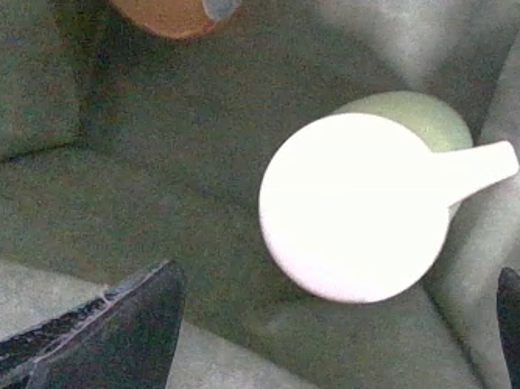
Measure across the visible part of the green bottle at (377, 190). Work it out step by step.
Actual size ≈ 4.6 cm
Edges: (306, 126), (441, 248)
Size in the image = √((441 - 306)² + (248 - 126)²) = 182 px
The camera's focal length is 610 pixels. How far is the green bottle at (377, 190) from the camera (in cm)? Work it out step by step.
Depth = focal length × actual size / size in the image = 610 × 4.6 / 182 = 15.4 cm
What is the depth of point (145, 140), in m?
0.333
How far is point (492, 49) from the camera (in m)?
0.316
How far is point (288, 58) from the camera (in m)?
0.327
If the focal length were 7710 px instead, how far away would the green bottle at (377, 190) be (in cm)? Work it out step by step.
Depth = focal length × actual size / size in the image = 7710 × 4.6 / 182 = 194.9 cm
